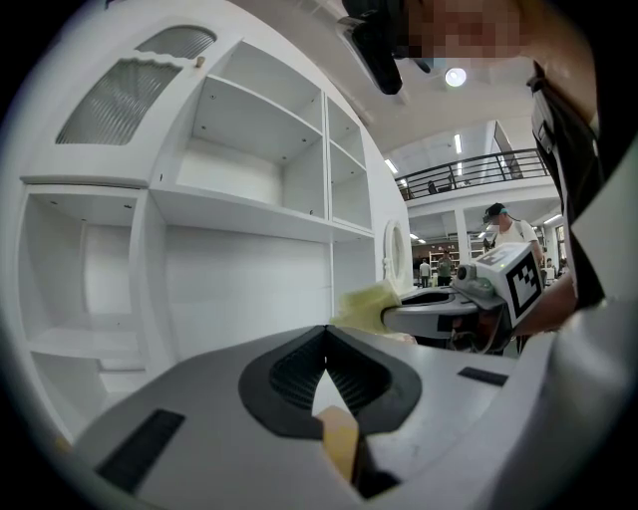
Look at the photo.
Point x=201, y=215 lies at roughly 294 mm from the camera.
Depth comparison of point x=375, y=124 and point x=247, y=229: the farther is point x=375, y=124.
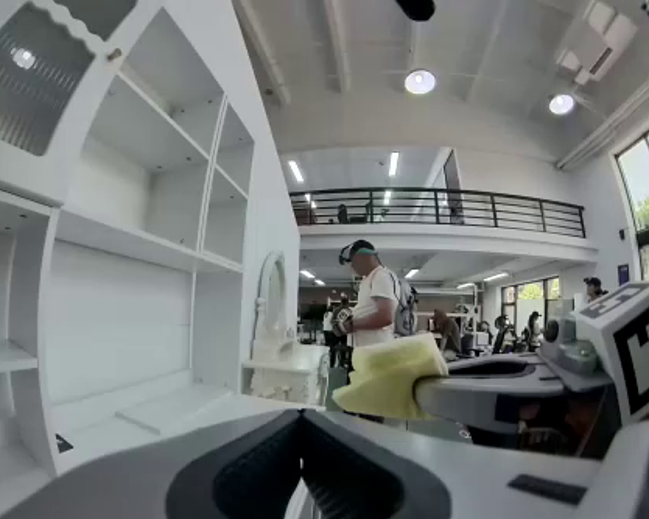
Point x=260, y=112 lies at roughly 1823 mm from the camera.
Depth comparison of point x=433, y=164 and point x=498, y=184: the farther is point x=433, y=164.
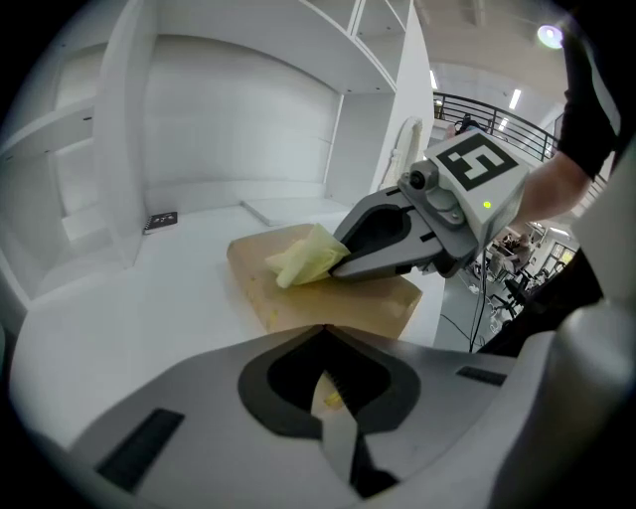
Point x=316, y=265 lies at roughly 135 mm from the camera.
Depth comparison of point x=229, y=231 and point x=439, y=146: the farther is point x=229, y=231.
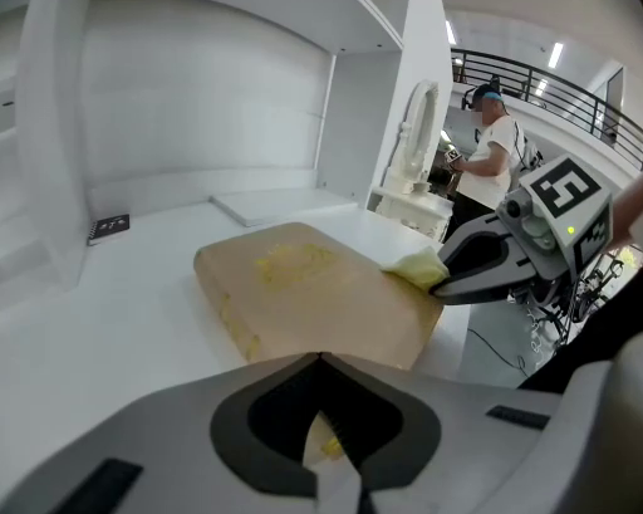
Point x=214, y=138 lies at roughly 399 mm from the camera.
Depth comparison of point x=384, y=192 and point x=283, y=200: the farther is point x=384, y=192.
